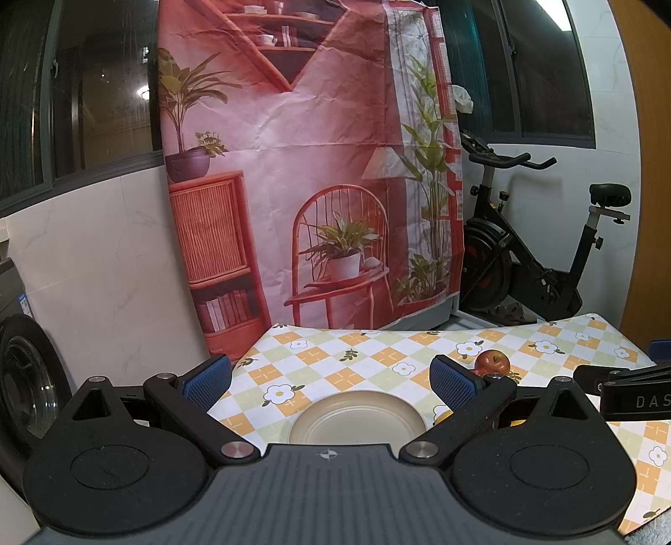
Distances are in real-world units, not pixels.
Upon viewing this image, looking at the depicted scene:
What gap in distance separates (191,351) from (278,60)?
110.1cm

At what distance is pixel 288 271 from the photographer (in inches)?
39.17

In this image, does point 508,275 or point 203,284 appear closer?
point 203,284

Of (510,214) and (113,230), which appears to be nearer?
(113,230)

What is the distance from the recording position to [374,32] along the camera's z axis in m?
0.91

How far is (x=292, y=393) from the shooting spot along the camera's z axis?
0.54 m

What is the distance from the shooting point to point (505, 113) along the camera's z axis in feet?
4.79

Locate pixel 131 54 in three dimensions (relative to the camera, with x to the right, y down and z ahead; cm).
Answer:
(-81.8, -95.0, 83.8)

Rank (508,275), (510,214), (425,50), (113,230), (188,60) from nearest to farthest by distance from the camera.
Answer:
(188,60)
(113,230)
(425,50)
(508,275)
(510,214)

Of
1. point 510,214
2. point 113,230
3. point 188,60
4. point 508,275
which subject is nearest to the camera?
point 188,60

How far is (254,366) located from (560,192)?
1585mm

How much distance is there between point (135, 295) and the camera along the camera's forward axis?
999 millimetres

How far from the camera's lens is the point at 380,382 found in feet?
1.77

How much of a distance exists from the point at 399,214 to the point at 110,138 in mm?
1206

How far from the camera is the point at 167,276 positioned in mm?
1044

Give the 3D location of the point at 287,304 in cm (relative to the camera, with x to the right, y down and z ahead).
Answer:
(-13.6, 6.9, 101.9)

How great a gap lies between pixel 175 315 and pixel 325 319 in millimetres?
572

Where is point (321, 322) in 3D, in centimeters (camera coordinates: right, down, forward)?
(-2.4, 13.8, 111.7)

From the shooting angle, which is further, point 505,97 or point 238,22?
point 505,97

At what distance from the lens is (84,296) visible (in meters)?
0.89

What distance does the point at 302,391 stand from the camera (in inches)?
21.18

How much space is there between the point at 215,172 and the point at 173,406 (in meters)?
0.83

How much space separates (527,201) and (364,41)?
1164 mm
